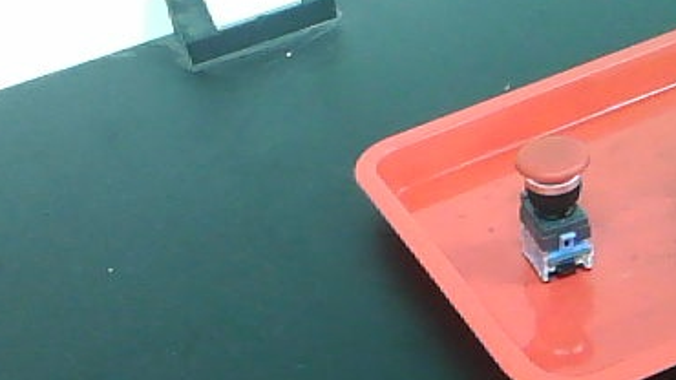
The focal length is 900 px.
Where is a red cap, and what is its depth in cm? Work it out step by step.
Pixel: (550, 159)
Edge pixels: (517, 159), (589, 159)
Span in pixels = 589 - 517 = 72 px
Real span ≈ 3.6 cm
Distance = focal length · real span / span in pixels = 900 · 3.6 / 72 = 45.0 cm
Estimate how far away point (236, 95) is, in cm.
77.3
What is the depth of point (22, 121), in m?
0.812
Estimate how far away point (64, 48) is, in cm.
87.7
